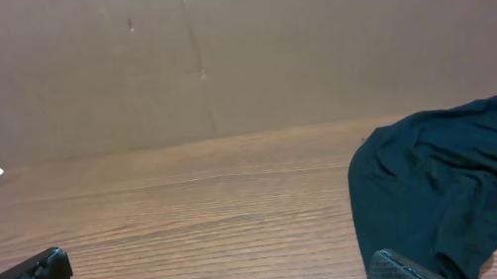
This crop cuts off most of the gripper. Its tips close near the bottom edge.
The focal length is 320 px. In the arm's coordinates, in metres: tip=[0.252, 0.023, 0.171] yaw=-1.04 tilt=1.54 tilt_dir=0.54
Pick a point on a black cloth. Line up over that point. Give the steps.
Black cloth: at (445, 165)
Going straight down, the gripper lands: below the image
Gap right in the image ≈ 0.249 m
Gap up in the image ≈ 0.280 m
Image right, in the arm's axes = (cos(yaw), sin(yaw)) = (cos(-1.04), sin(-1.04)) = (0.506, -0.862)
Image up, in the arm's axes = (-sin(yaw), cos(yaw)) = (0.862, 0.506)
Move = gap right × image right + gap up × image up = 0.249 × (0.506, -0.862) + 0.280 × (0.862, 0.506) = (0.367, -0.073) m
New position = tip + move = (0.252, 0.023) + (0.367, -0.073) = (0.619, -0.050) m
Distance to move = √(0.367² + (-0.073)²) = 0.374 m
Lined up before moving (within 0.02 m)? 0.374 ≥ 0.02, so no
